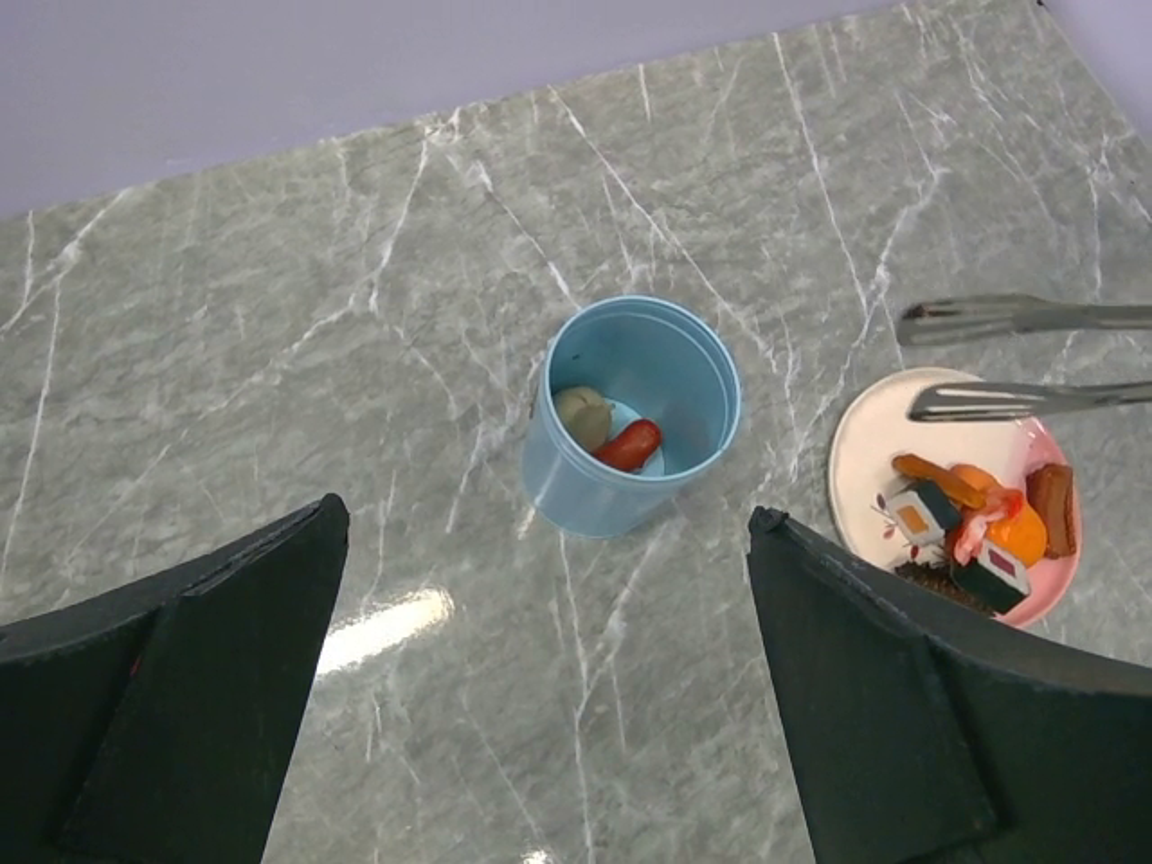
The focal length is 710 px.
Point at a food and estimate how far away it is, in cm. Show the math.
Position in the image: (1050, 485)
Opposite edges: (1048, 465), (1053, 556)
Span in pixels = sqrt((1053 - 1048)^2 + (556 - 465)^2) = 91 px
Real span: about 7.0 cm
Distance from the camera = focal length * real span / span in pixels = 710 * 7.0 / 91 = 54.6 cm
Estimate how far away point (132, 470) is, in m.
0.465
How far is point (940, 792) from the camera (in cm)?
7.2
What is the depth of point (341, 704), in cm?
44.0
